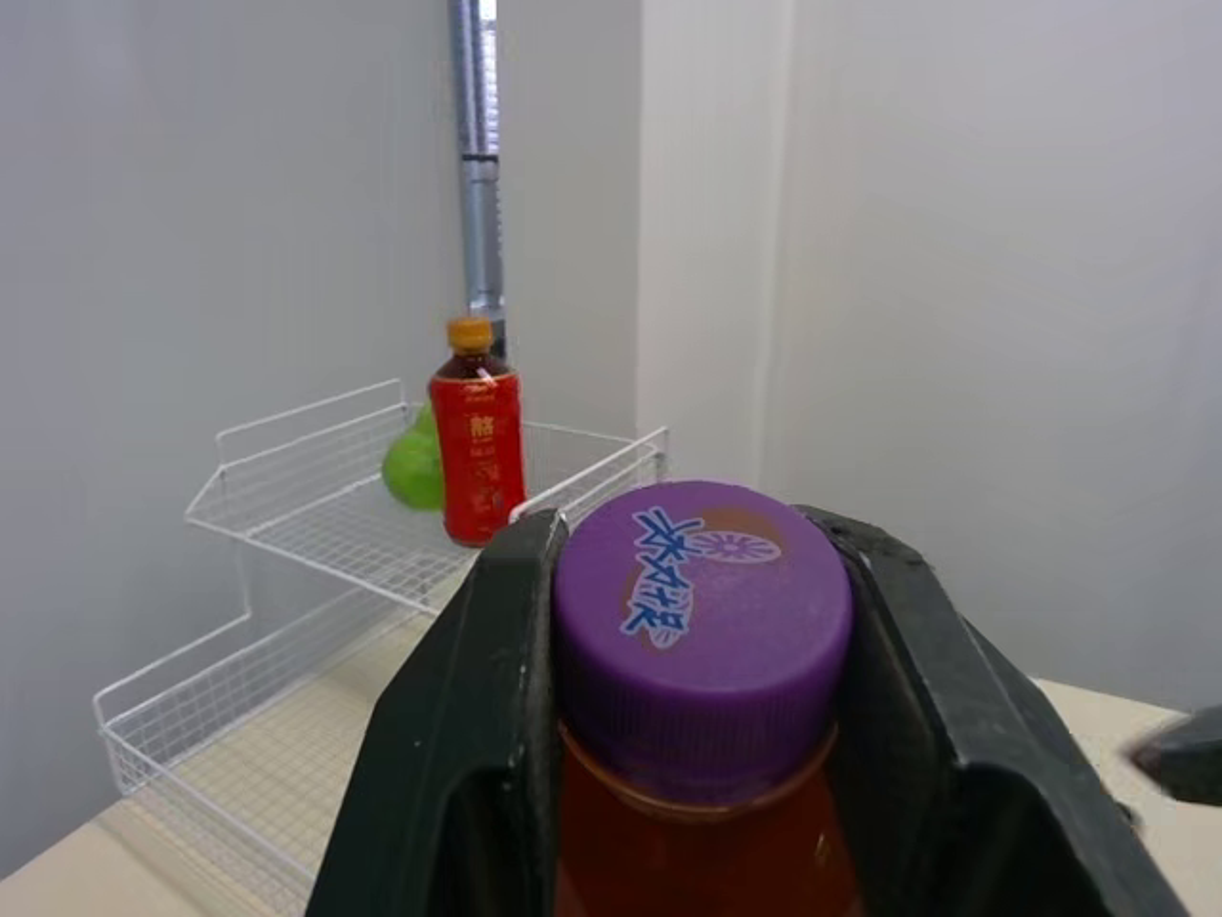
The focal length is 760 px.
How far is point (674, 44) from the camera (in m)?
0.64
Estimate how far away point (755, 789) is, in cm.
7.2
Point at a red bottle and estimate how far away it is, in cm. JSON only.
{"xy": [472, 390], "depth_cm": 38.4}
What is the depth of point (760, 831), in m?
0.08
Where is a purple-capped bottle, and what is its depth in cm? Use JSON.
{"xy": [701, 600], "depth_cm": 7.5}
